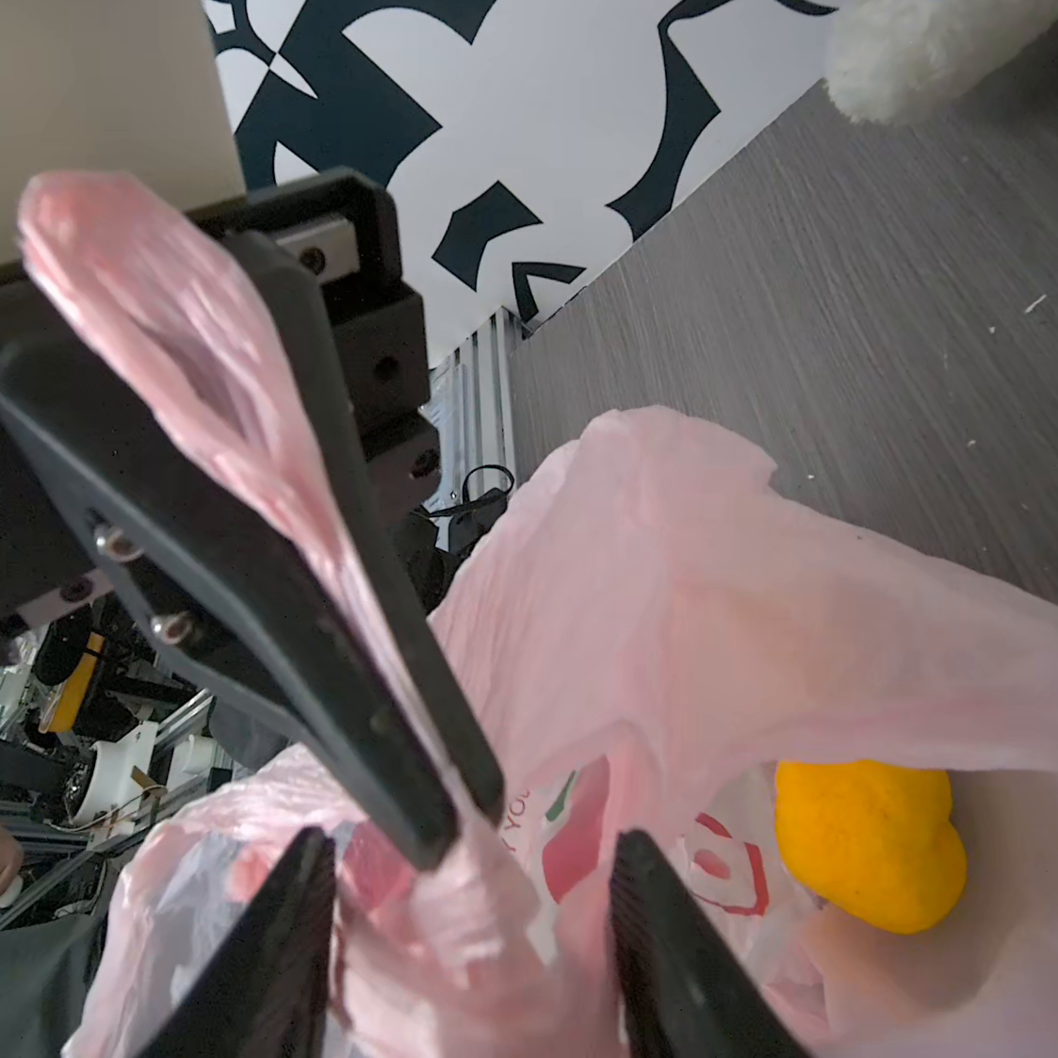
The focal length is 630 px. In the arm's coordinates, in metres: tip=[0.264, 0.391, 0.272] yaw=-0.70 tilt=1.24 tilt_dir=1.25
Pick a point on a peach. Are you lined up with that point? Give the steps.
Peach: at (864, 841)
Going straight down, the gripper lands at: (965, 932)
Gap right in the picture: about -0.009 m
Gap up in the picture: about 0.023 m
Picture right, in the arm's axes = (cos(yaw), sin(yaw)) = (cos(-0.70), sin(-0.70)) = (0.765, -0.644)
Picture up, in the arm's axes = (-sin(yaw), cos(yaw)) = (0.644, 0.765)
Move = gap right * picture right + gap up * picture up = -0.009 * (0.765, -0.644) + 0.023 * (0.644, 0.765) = (0.008, 0.023) m
Goal = tip + move = (0.264, 0.391) + (0.008, 0.023) = (0.272, 0.414) m
Distance to move = sqrt(0.008^2 + 0.023^2) = 0.024 m
Lined up (within 0.02 m)? 0.024 >= 0.02, so no
